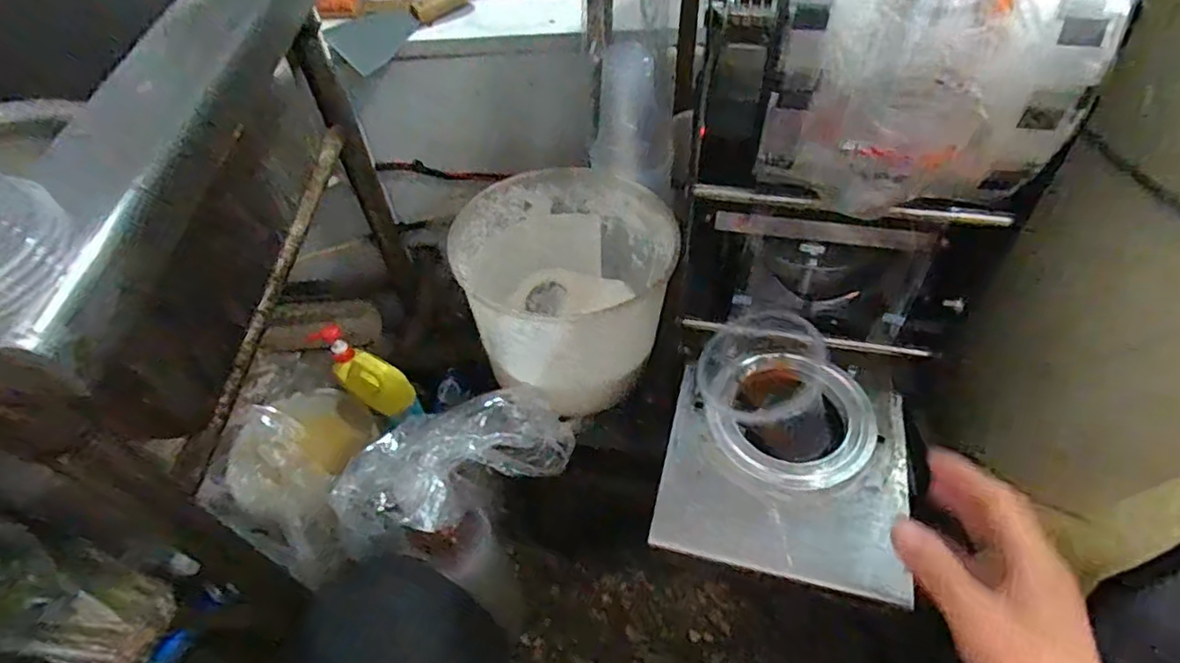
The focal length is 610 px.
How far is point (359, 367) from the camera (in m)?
0.917
